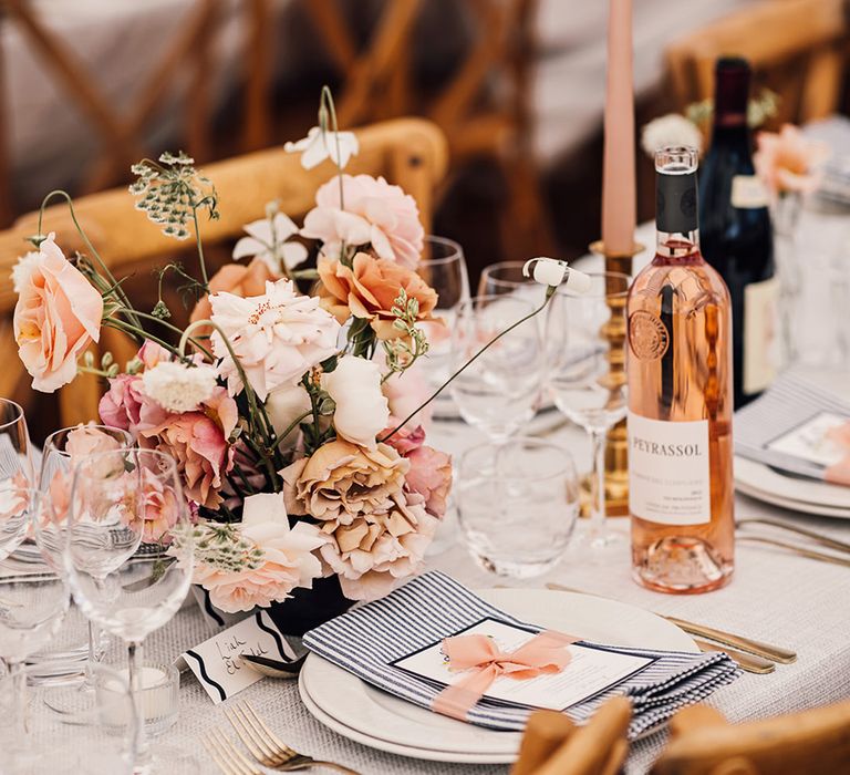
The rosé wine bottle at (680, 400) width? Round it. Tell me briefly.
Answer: Around 7 cm, I'd say.
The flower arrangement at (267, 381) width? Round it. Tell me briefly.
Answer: Around 33 cm, I'd say.
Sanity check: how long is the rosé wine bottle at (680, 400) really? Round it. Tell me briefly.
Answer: Around 31 cm long.
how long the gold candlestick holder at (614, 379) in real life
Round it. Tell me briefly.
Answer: About 20 cm.
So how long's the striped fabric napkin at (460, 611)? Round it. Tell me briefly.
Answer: Estimated 28 cm.
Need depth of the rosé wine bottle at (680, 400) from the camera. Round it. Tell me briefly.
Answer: Its depth is about 158 cm.
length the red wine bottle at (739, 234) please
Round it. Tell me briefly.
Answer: Best guess, 29 cm.
